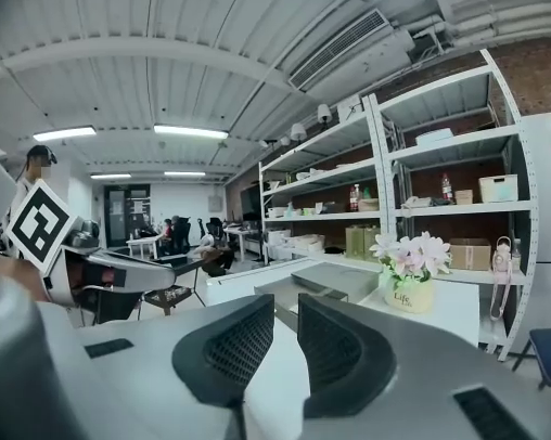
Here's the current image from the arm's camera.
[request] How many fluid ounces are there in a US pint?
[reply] There are 16 US fluid ounces in a US pint.
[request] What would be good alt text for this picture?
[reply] A gripper faces a white table with a pot of pale pink flowers, in front of white storage shelves in a bright workspace.
[request] Work out how far the container at (320,283) is from the camera's viewpoint. Give it in meters.
[reply] I'd say 0.45 metres.
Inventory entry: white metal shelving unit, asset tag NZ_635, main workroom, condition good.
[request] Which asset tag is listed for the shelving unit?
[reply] NZ_635
[request] Is the point at (218,185) more remote from the camera than the point at (395,175)? Return a boolean.
[reply] True
[request] Which is nearer to us in this shot, the point at (391,229) or the point at (303,68)?
[reply] The point at (391,229) is closer.
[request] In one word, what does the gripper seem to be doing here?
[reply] Reaching
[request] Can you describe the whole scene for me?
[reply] This is a wide, fisheye-style view of an indoor workspace with a white ribbed ceiling and strip lights. A gripper with dark, textured fingertips points toward a white table holding a pot of pale pink flowers, with white shelves of assorted items behind it. On the left, a person in a dark cap stands near a black-and-white square marker, and there are desks and chairs farther back.
